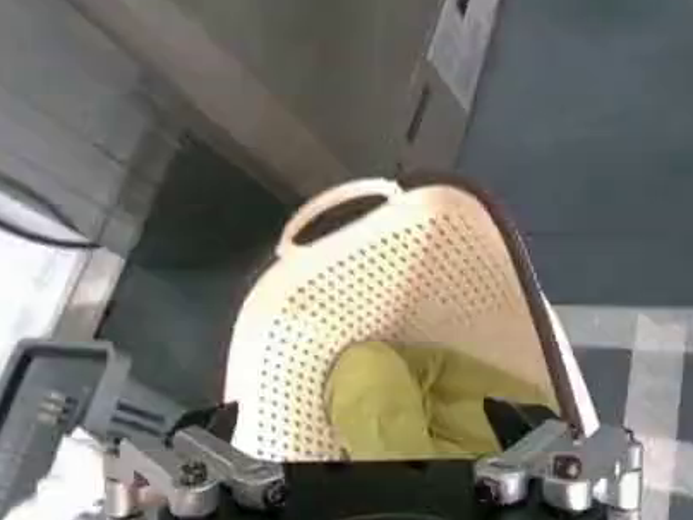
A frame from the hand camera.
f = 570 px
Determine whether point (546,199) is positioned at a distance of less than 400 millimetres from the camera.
no
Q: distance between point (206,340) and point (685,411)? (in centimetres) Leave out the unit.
64.3
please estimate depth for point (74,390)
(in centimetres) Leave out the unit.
77.4
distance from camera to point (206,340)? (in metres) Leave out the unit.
0.869
